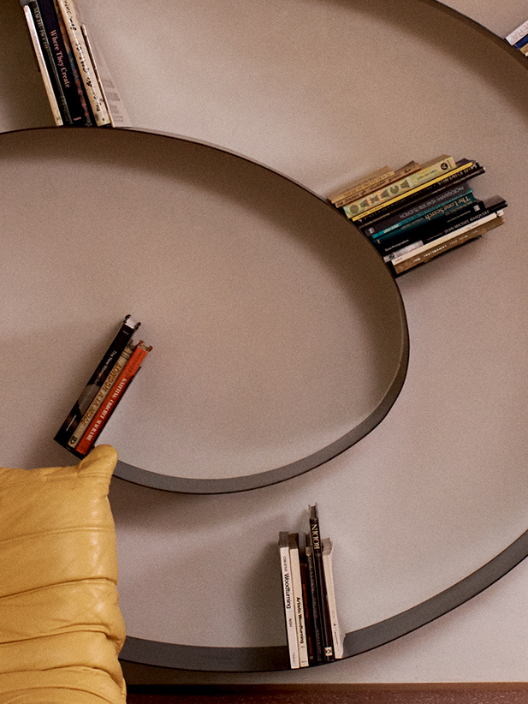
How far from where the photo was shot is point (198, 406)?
3176 mm

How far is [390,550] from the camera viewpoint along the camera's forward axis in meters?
3.21

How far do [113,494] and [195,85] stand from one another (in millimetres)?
1125

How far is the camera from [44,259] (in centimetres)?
315

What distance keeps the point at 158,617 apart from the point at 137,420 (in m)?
0.55

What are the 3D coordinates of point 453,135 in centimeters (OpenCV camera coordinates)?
(50, -57, 313)

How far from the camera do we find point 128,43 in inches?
122

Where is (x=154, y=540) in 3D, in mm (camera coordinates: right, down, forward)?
(-299, 514, 3215)

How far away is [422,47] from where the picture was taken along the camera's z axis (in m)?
3.10

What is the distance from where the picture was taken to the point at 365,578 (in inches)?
127

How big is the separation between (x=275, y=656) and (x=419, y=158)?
4.50 ft

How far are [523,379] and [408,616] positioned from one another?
2.28 feet

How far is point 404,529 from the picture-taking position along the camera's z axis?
320 centimetres

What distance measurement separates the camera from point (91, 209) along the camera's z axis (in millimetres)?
3146

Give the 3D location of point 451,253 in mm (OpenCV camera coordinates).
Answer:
(500, -265, 3162)

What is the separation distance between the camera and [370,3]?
309cm

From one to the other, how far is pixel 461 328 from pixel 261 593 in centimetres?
90

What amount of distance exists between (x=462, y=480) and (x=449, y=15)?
1.23 meters
